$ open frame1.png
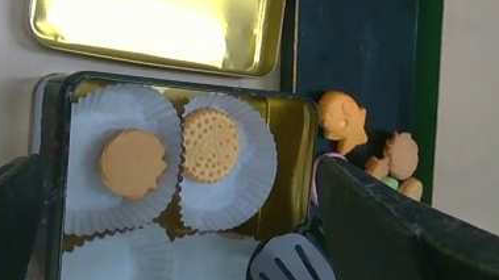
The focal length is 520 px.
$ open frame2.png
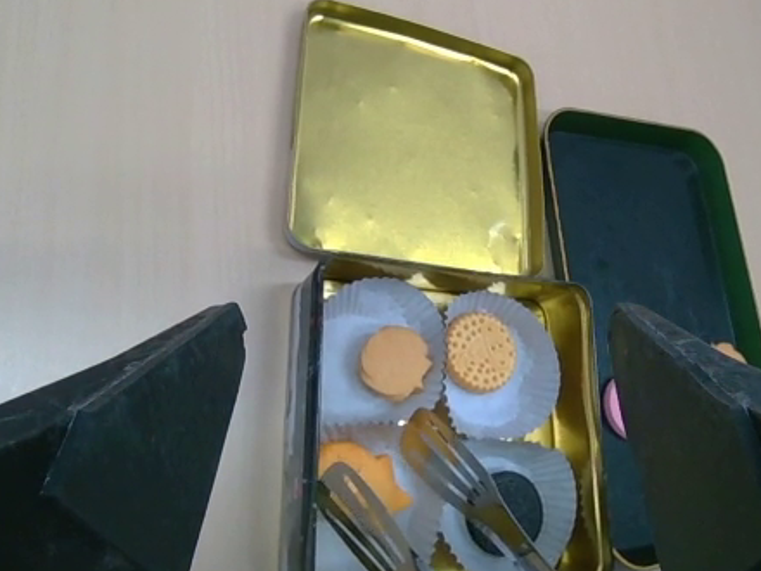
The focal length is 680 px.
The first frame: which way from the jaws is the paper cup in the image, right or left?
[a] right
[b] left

[b]

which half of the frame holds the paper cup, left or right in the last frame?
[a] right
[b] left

[a]

